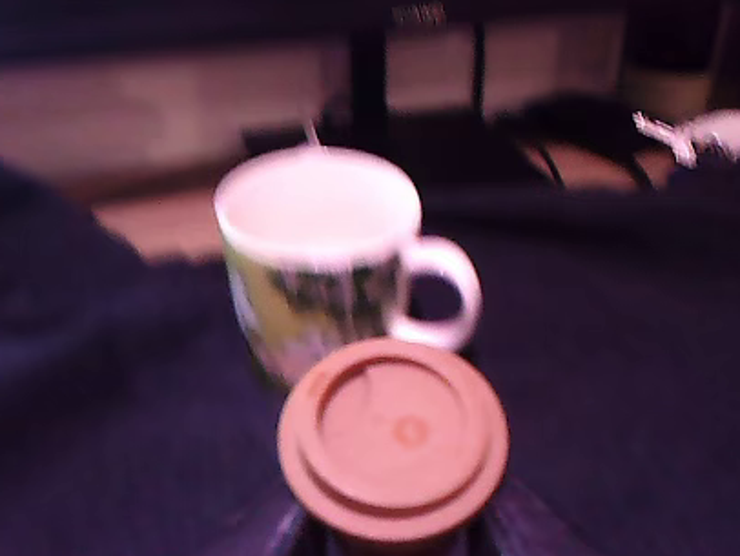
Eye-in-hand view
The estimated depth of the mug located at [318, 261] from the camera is 30.3 cm.
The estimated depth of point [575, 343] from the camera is 37.2 cm.
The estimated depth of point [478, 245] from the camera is 43.1 cm.
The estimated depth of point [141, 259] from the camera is 42.6 cm.
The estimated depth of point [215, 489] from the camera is 29.9 cm.
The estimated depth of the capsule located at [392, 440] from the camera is 10.0 cm.
